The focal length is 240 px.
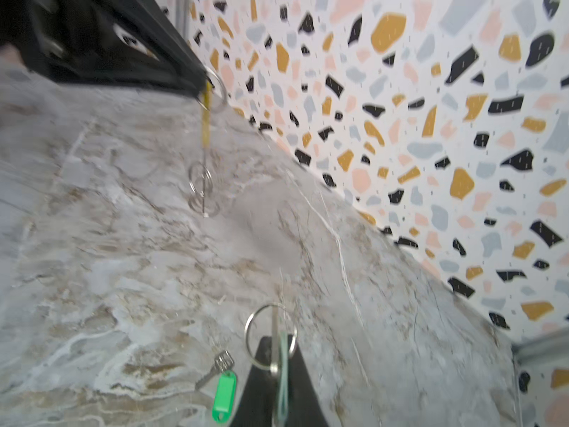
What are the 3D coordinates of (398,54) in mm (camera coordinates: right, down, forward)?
(227, -297, 481)

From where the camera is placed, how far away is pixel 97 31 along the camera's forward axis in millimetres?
121

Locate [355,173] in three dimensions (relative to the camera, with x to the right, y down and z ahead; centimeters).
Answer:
(18.4, -9.8, 63.0)

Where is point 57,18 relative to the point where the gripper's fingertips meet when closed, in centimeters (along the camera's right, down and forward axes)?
(-10.0, -13.2, 1.0)

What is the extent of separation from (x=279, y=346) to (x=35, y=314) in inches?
14.04

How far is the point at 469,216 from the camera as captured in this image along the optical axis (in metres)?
0.522

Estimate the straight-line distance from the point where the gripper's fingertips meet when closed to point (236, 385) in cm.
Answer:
26.9

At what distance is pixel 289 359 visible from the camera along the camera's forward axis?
7.9 cm

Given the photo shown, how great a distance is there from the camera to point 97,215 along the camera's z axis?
37.5 cm

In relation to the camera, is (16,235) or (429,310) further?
(429,310)

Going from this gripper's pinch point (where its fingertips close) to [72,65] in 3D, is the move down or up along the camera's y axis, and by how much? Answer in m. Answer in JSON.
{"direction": "up", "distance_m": 0.121}

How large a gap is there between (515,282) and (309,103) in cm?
59.6

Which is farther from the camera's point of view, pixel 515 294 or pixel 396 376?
pixel 515 294

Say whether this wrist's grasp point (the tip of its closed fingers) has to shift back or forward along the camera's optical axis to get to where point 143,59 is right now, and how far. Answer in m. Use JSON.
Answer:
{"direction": "forward", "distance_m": 0.036}

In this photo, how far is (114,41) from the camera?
0.132 meters

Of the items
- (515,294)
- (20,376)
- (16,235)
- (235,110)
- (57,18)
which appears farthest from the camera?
(235,110)

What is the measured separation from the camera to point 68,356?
26.4 cm

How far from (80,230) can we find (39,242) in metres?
0.046

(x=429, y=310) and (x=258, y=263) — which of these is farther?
(x=429, y=310)

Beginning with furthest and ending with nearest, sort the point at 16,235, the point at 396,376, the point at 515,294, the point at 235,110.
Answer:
the point at 235,110, the point at 515,294, the point at 396,376, the point at 16,235

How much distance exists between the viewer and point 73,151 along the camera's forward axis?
43.1cm

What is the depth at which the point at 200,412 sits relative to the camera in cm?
27.8

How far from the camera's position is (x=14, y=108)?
0.443 m

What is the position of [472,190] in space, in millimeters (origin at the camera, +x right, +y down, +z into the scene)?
(386, -44, 502)

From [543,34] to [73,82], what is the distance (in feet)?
1.956

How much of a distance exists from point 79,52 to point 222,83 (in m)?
0.714

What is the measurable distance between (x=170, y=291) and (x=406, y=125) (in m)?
0.545
